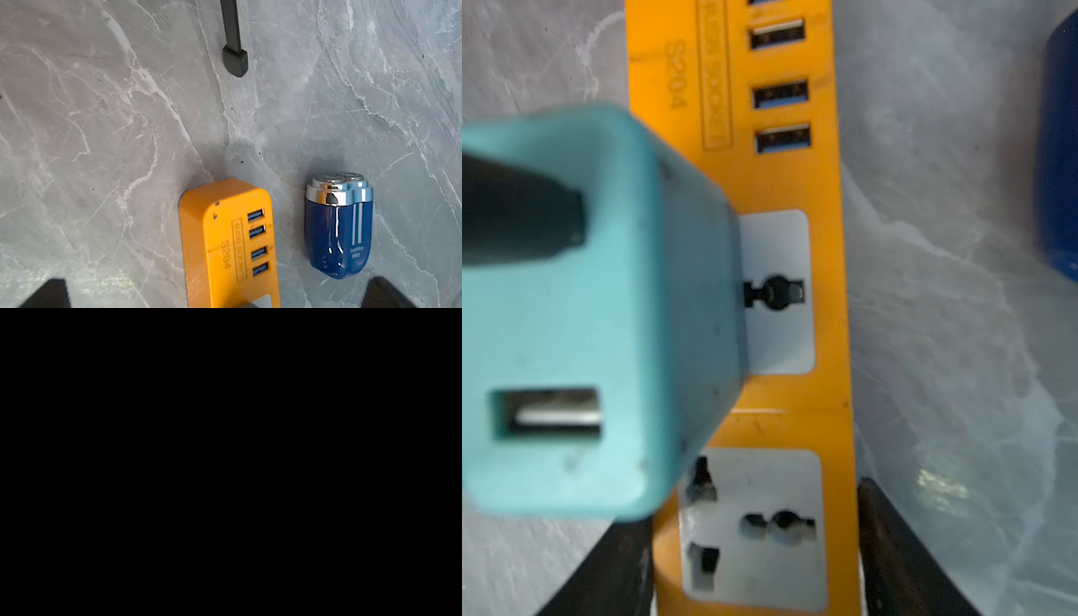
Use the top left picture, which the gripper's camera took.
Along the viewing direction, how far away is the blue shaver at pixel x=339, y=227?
About 241 mm from the camera.
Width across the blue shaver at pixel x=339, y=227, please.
Looks like 53 mm.
